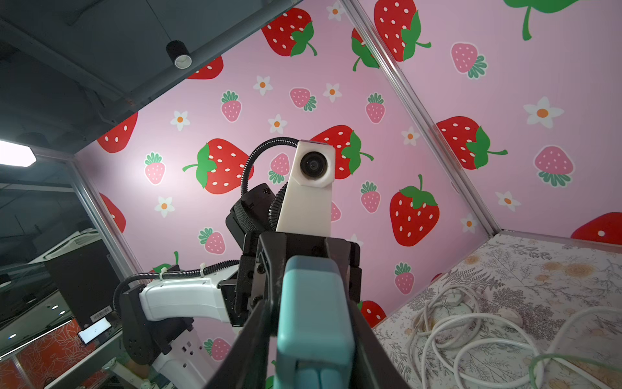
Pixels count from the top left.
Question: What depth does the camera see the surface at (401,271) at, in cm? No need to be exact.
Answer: Looks like 72 cm.

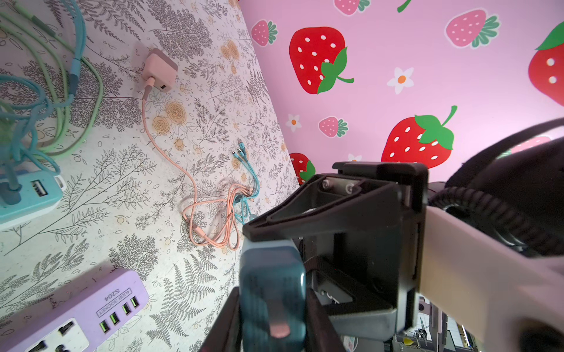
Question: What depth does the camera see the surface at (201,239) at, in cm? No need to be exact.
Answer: Looks like 36 cm.

